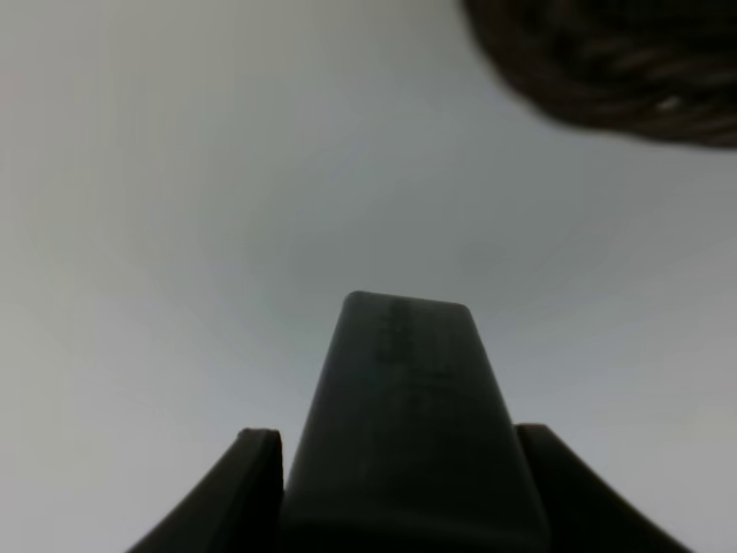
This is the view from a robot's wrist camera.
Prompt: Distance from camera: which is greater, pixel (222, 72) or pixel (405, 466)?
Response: pixel (222, 72)

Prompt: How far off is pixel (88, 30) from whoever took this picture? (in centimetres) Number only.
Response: 20.4

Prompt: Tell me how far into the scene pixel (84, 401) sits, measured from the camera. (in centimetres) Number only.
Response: 23.0

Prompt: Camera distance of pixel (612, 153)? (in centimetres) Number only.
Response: 21.6

